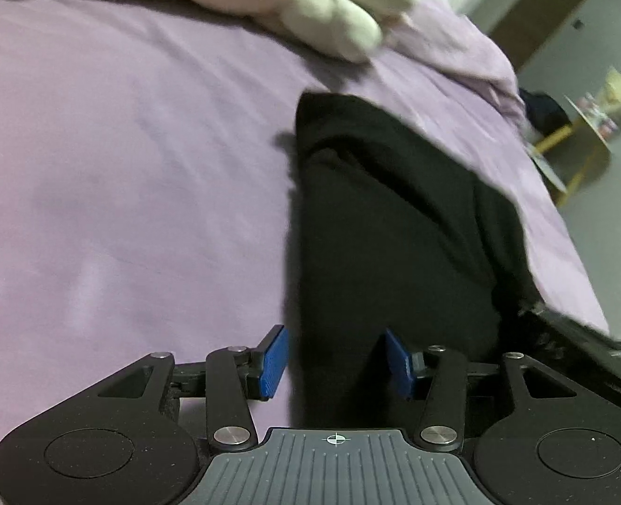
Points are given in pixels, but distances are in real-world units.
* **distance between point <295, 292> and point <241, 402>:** 0.14 meters
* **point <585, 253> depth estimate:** 1.54 meters
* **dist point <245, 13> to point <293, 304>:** 0.42 meters
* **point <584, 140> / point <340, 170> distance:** 2.30 meters
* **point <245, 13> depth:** 0.40 meters
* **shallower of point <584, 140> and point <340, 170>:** Point <340, 170>
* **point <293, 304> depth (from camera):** 0.20 meters
